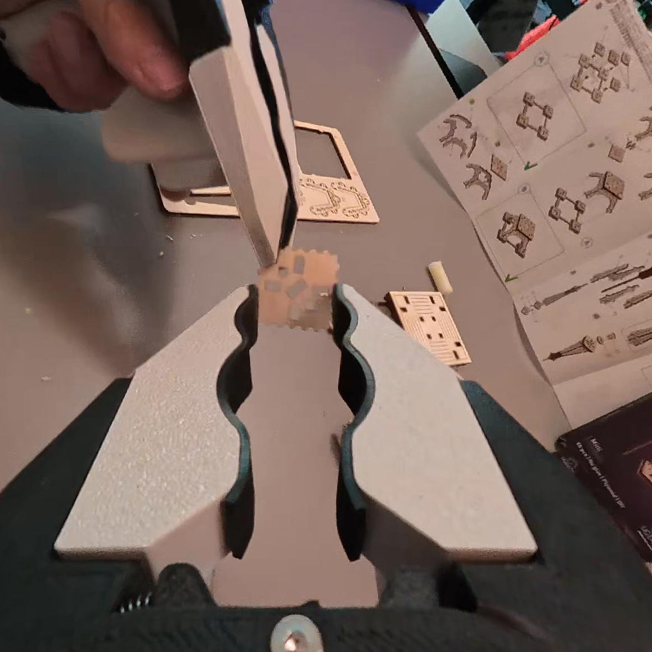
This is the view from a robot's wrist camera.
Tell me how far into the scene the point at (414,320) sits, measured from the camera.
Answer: Approximately 10.1 in
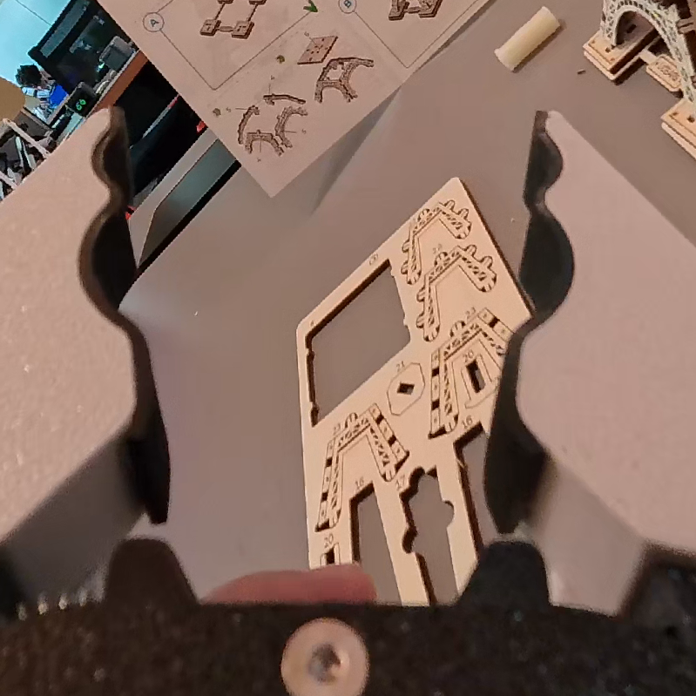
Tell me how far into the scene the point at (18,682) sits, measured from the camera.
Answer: Approximately 2.2 in
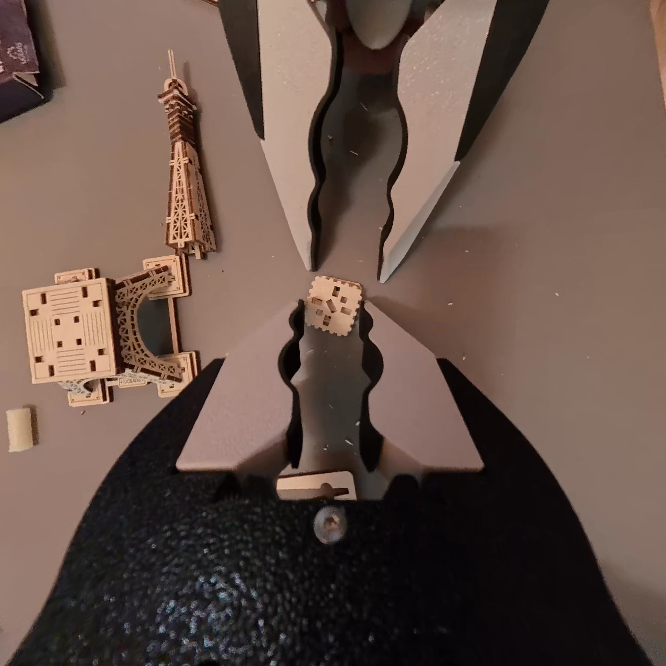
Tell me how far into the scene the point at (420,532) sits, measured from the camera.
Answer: Approximately 1.9 in
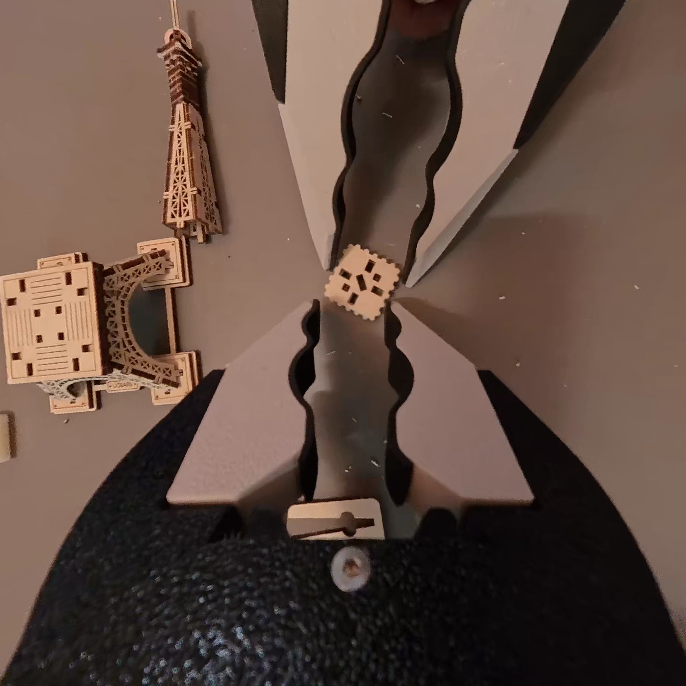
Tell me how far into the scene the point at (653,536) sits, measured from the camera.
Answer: Approximately 5.4 in
